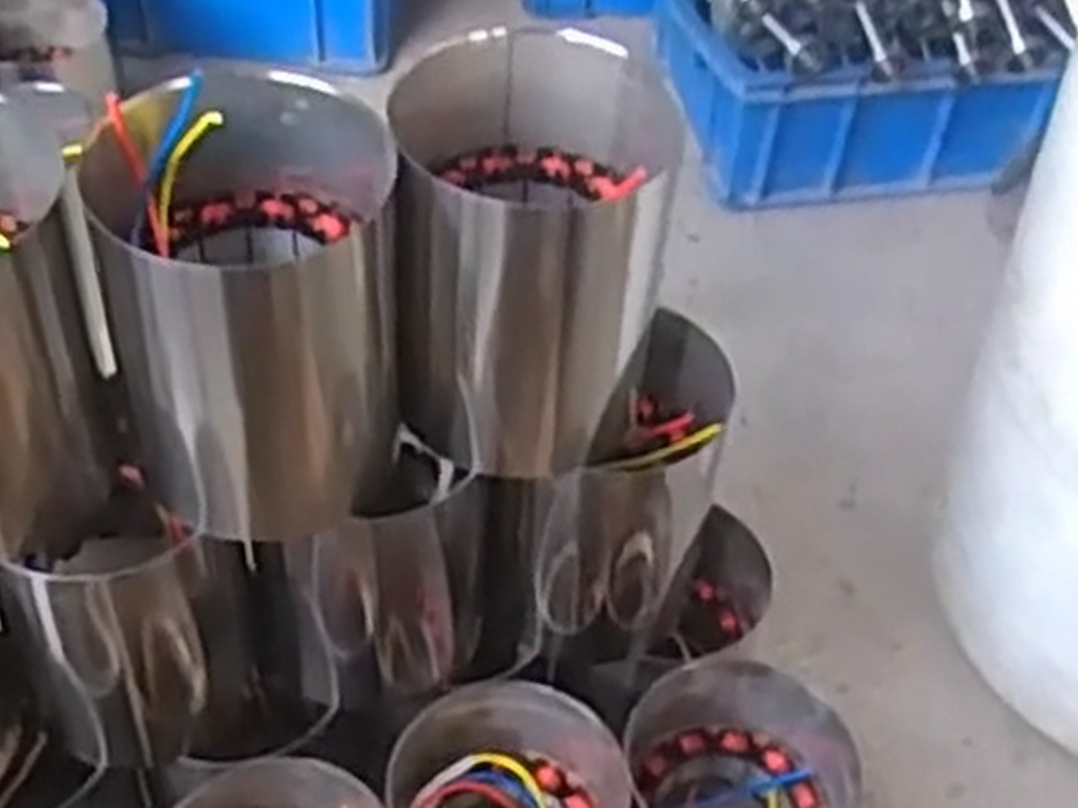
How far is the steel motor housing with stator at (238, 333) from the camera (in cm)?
64.3
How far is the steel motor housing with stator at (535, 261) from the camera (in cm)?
68.0
